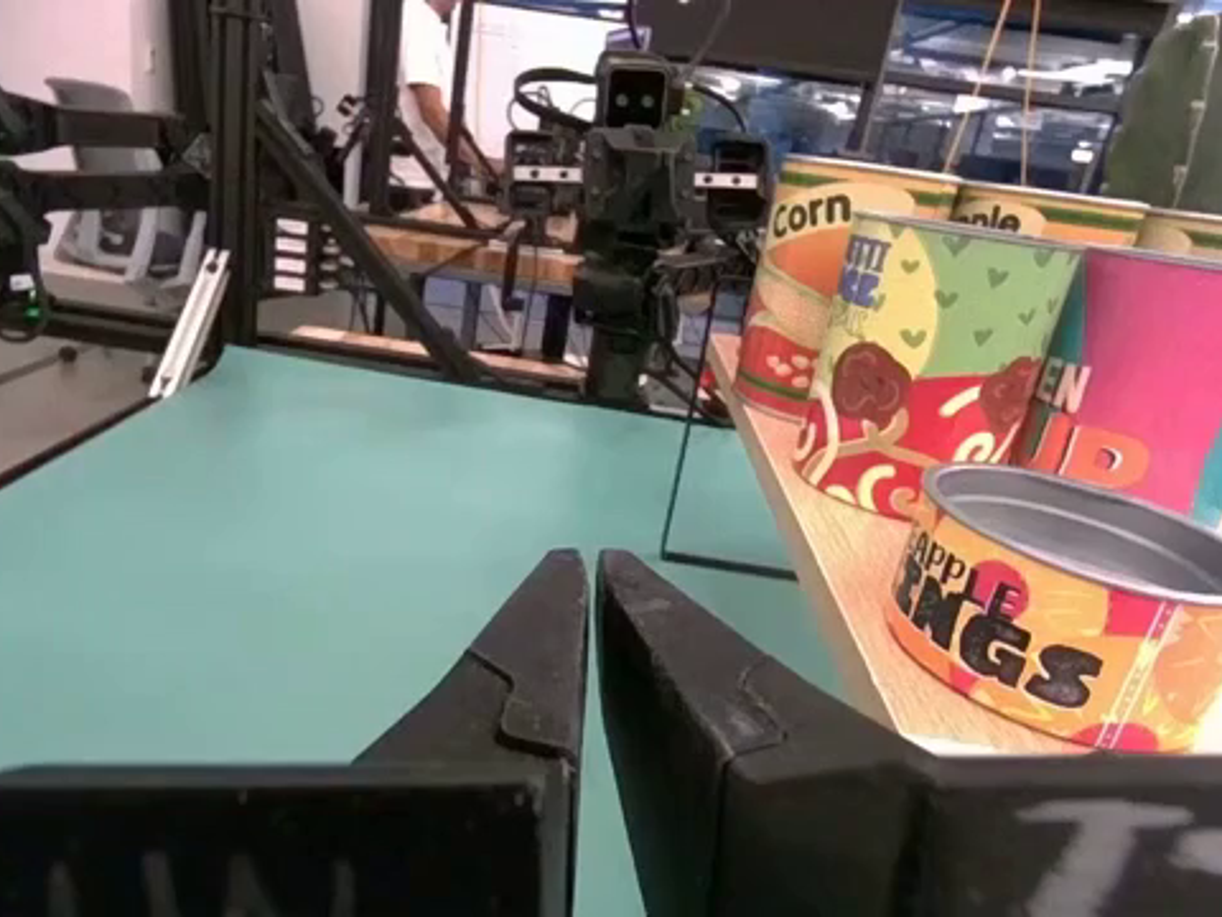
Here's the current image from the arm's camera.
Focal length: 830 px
[request] Which side of the pink-labelled can near (1185, 329) would you tap to send it away from the middle of the picture, left or right?
[reply] left
[request] If the robot grabbed the pink-labelled can near (1185, 329) when it meant to grab the chicken soup can near (953, 291), did it err to the left or right?
[reply] right
